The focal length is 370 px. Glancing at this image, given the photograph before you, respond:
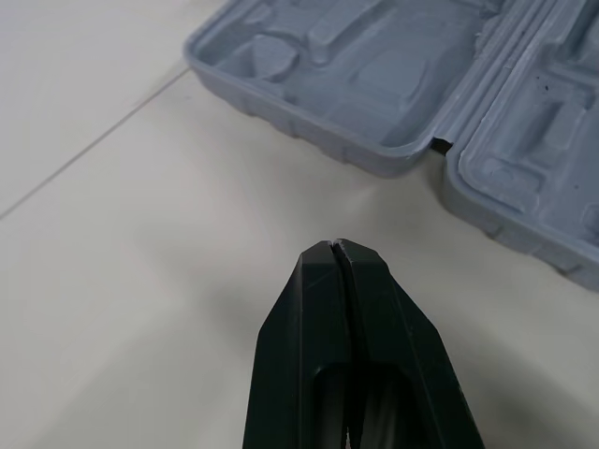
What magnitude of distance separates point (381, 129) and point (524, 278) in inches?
3.24

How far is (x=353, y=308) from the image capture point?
6.7cm

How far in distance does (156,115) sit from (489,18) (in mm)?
177

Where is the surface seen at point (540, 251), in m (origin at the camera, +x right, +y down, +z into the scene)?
(0.082, 0.010, 0.123)

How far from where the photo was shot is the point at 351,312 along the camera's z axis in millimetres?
66

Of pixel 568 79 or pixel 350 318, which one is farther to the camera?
pixel 568 79

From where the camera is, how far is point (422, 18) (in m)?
0.19

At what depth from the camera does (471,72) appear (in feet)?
0.51

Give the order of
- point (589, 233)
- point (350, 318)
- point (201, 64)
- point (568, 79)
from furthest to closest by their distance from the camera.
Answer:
1. point (201, 64)
2. point (568, 79)
3. point (589, 233)
4. point (350, 318)

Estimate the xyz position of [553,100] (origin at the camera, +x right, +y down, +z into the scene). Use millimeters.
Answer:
(104, -50, 148)

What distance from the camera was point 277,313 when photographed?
0.07 meters

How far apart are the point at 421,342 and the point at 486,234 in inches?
3.60

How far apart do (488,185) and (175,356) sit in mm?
127

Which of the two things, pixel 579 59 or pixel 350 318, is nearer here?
pixel 350 318

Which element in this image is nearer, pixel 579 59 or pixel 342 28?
pixel 579 59

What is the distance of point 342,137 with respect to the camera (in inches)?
5.74

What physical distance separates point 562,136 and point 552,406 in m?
0.10

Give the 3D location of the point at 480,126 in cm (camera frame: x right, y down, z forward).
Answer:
(6.9, -3.7, 14.0)

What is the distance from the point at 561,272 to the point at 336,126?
97 millimetres

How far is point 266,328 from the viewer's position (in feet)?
0.22

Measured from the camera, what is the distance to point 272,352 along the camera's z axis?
0.06 metres

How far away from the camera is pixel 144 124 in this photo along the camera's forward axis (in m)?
0.19

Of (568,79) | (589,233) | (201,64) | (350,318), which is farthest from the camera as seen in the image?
(201,64)
